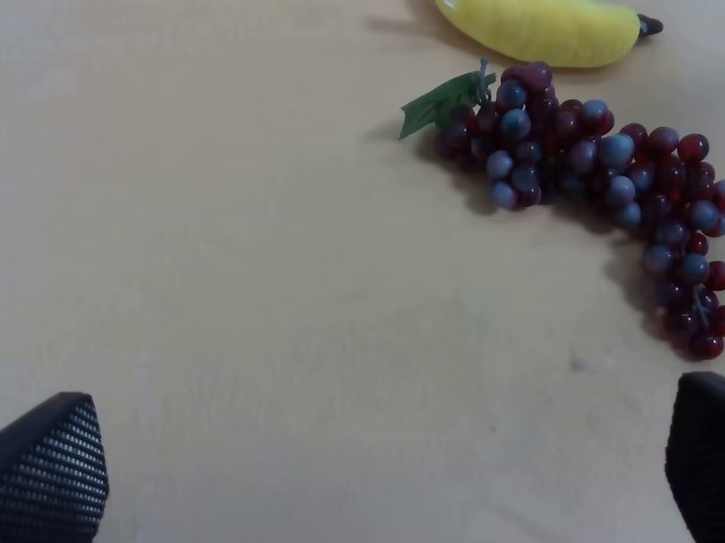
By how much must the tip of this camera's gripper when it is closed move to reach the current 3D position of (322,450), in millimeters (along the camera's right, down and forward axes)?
(-27, 67, 247)

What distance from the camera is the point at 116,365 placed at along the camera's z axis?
1.275 feet

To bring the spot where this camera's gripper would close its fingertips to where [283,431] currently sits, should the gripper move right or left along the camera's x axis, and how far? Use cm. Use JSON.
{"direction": "left", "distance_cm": 4.8}

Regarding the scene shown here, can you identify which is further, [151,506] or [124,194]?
[124,194]

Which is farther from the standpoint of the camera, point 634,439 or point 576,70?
point 576,70

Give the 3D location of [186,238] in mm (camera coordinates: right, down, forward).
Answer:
(-113, -22, 438)

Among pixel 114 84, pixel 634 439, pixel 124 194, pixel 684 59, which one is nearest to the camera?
pixel 634 439

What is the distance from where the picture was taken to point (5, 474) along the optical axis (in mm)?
91

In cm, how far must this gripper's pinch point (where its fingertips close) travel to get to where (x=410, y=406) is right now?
26.8

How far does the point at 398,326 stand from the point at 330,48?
0.822 ft

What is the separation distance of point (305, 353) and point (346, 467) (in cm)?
7.0

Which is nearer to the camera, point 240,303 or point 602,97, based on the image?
point 240,303

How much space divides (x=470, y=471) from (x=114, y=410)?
193 millimetres

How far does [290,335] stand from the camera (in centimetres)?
40.4

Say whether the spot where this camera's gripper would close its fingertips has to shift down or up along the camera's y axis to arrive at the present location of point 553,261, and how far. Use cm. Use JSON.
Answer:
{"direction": "up", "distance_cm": 3.5}

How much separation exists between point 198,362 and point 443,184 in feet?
0.660

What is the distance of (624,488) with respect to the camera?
363 mm

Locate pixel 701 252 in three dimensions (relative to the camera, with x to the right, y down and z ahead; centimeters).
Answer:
(19.8, -1.2, 41.1)

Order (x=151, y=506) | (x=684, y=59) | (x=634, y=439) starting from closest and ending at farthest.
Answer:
(x=151, y=506) → (x=634, y=439) → (x=684, y=59)

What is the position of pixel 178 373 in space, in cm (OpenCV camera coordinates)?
(-10.5, 5.7, 38.7)

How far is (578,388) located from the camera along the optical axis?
39.3cm

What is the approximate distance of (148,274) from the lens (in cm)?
42.2

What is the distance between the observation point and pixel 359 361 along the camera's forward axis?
396mm

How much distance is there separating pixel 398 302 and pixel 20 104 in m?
0.307

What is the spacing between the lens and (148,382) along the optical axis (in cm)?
38.4

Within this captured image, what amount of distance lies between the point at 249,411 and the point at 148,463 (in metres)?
0.057

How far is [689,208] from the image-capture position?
42.3 cm
